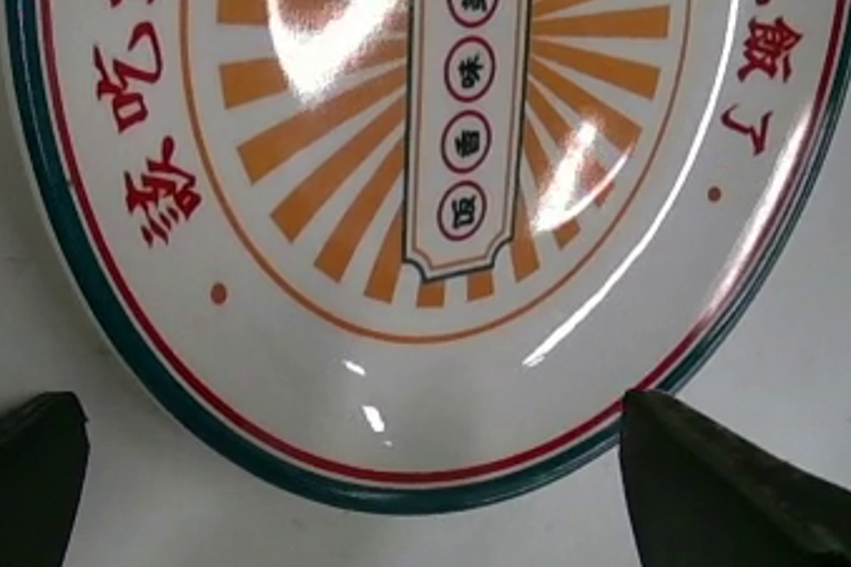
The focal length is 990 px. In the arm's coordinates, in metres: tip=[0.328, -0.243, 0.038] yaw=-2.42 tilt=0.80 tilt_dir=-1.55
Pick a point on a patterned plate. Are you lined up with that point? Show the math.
Patterned plate: at (433, 13)
Where the gripper would land if lowered vertically: (292, 379)
Offset right in the picture ≈ 0.030 m
Offset up in the picture ≈ 0.058 m
Picture right, in the arm's axes = (cos(yaw), sin(yaw)) = (cos(-2.42), sin(-2.42)) = (-0.751, -0.661)
Picture up, in the arm's axes = (-sin(yaw), cos(yaw)) = (0.661, -0.751)
Move = offset right × picture right + offset up × picture up = 0.030 × (-0.751, -0.661) + 0.058 × (0.661, -0.751) = (0.016, -0.063) m
Goal = tip + move = (0.328, -0.243) + (0.016, -0.063) = (0.344, -0.306) m
Length of the move = √(0.016² + (-0.063)²) = 0.065 m
Lined up (within 0.02 m)? 0.065 ≥ 0.02, so no
